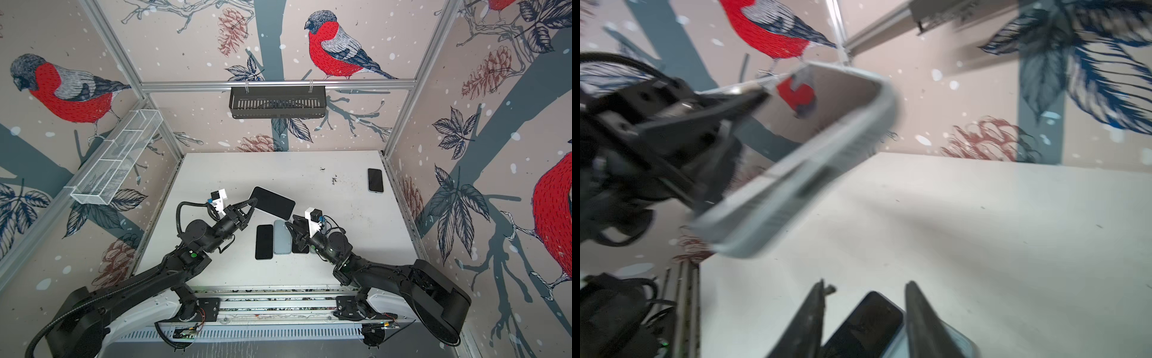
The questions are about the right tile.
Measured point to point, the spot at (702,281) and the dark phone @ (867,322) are 0.43m apart.
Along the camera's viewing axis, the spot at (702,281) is 0.46m out.
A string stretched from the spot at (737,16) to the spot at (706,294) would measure 0.69m.
